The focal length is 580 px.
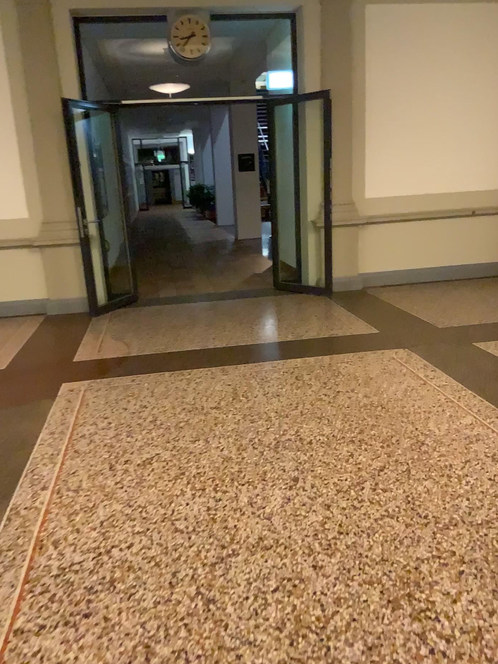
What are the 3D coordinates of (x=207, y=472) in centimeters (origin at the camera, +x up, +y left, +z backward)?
(-71, 21, -290)

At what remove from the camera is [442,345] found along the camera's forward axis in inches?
182

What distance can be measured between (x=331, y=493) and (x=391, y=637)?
849 mm

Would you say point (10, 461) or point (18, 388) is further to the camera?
point (18, 388)

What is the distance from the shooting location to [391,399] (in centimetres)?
366

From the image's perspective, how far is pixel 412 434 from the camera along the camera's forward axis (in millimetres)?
3173

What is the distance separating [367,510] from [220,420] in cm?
123

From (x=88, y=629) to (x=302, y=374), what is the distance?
254cm

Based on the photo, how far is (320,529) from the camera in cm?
239

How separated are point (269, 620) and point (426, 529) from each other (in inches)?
31.7

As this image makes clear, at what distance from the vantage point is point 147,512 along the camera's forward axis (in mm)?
2568

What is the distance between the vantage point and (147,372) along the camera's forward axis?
14.4 feet

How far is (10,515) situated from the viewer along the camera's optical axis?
260 centimetres

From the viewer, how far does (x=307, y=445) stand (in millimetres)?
3127

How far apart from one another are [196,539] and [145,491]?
481 millimetres

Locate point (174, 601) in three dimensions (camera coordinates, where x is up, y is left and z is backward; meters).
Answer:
(-0.95, 0.26, -2.03)

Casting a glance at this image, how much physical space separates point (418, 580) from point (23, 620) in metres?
1.39

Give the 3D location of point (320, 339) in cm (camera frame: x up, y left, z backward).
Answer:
(-7, -62, -494)

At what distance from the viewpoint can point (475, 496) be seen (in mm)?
2564
